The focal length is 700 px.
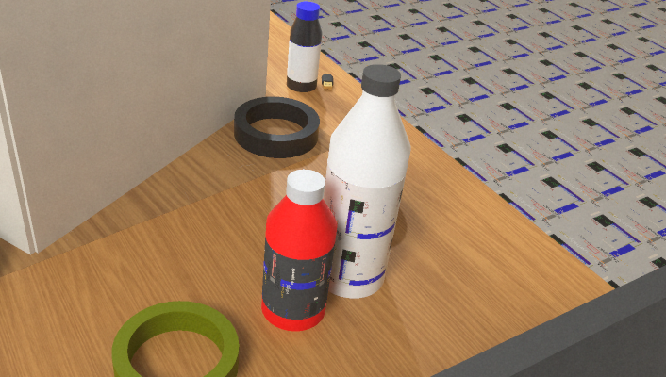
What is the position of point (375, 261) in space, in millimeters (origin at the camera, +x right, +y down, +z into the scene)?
(39, 66, 634)

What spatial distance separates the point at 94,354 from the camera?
22.48 inches

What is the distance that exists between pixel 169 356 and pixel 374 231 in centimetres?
20.2

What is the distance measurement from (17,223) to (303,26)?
0.442 m

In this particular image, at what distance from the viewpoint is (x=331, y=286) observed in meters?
0.654

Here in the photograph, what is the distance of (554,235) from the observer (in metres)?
2.020

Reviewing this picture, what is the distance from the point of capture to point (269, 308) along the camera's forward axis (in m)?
0.611

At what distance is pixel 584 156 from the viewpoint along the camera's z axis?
237.9 cm

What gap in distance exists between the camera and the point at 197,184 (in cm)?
77.1

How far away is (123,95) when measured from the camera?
0.683m

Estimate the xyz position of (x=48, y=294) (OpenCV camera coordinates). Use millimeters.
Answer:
(-254, 95, 618)

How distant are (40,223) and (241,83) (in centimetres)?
32.1

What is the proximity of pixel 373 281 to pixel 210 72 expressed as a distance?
32.0 centimetres

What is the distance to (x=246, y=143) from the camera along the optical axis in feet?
2.717
